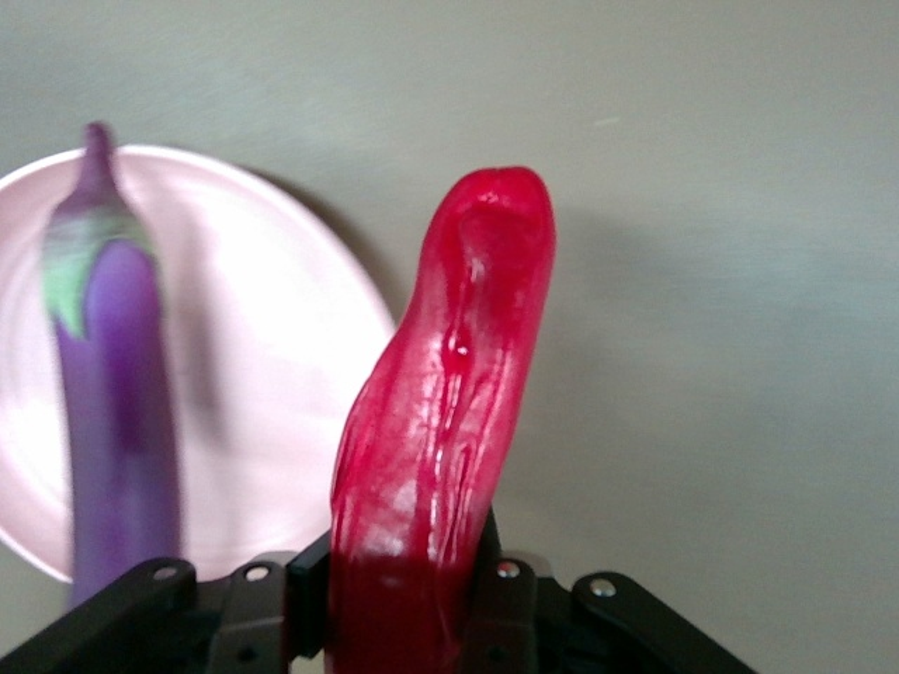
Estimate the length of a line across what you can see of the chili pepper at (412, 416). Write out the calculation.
Actual size ≈ 3.4 cm
Edge pixels: (355, 402), (510, 441)
Apparent size = √((510 − 355)² + (441 − 402)²) = 160 px
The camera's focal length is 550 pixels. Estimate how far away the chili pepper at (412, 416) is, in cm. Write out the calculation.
Depth = focal length × actual size ÷ apparent size = 550 × 3.4 ÷ 160 = 11.7 cm
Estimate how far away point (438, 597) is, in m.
0.108
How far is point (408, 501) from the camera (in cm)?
11.0
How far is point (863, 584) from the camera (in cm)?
25.6
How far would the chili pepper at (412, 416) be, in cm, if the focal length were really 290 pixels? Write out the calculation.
Depth = focal length × actual size ÷ apparent size = 290 × 3.4 ÷ 160 = 6.2 cm
